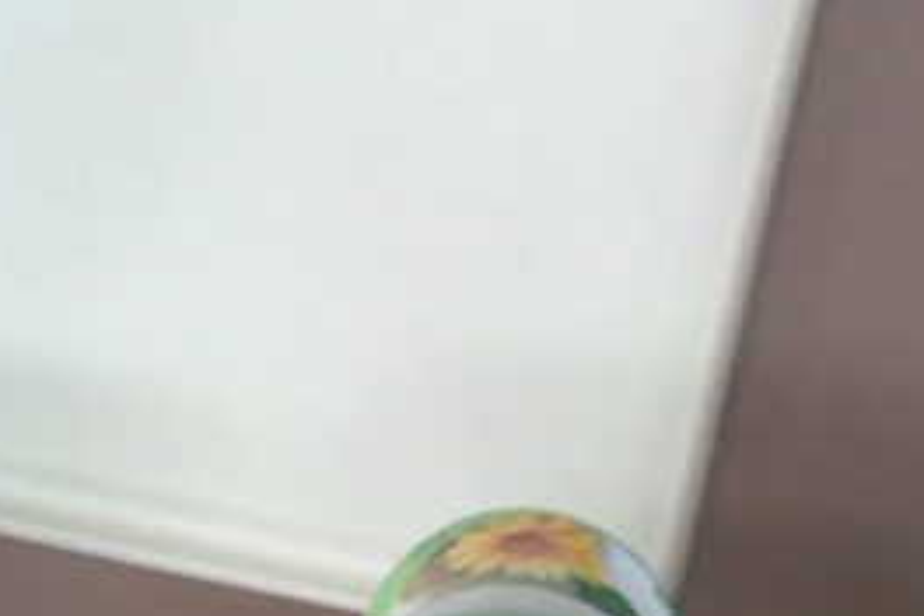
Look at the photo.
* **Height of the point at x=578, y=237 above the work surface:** 0.0 centimetres
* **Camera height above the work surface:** 38.0 centimetres
